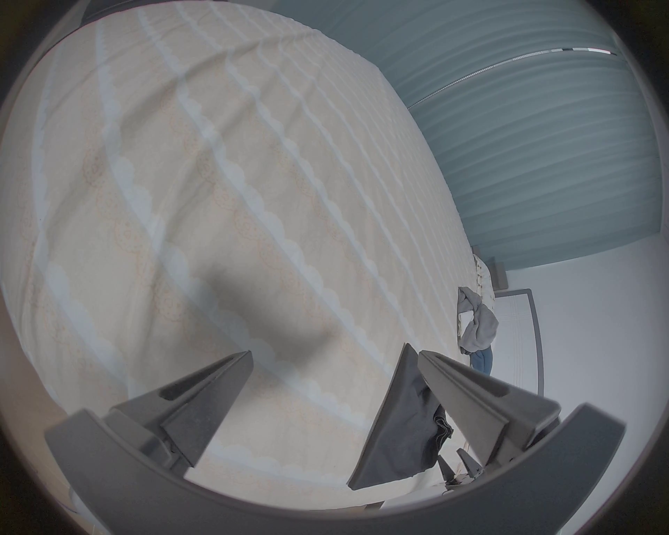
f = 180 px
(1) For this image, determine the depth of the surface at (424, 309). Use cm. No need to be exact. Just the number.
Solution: 32
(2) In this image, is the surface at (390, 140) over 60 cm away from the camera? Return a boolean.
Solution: False
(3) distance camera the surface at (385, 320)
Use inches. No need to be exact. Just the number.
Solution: 9
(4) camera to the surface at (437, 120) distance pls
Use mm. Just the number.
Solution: 936
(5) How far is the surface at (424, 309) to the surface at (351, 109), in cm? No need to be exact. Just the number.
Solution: 42
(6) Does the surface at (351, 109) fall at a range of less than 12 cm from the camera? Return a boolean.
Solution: False
